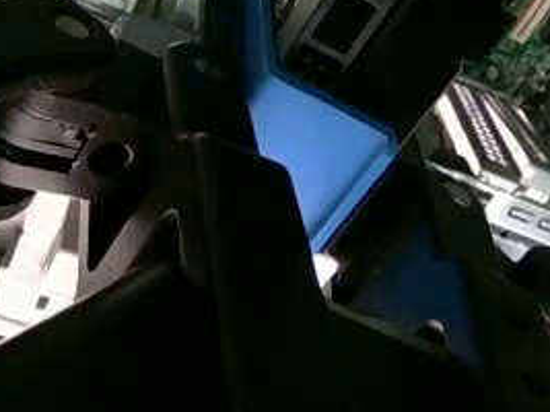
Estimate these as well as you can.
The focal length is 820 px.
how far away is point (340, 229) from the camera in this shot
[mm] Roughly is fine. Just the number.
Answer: 139
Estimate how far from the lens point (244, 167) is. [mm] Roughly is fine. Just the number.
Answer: 95
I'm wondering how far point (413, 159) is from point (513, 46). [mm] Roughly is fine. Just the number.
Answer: 371
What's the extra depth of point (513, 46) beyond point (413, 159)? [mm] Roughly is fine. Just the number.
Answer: 341
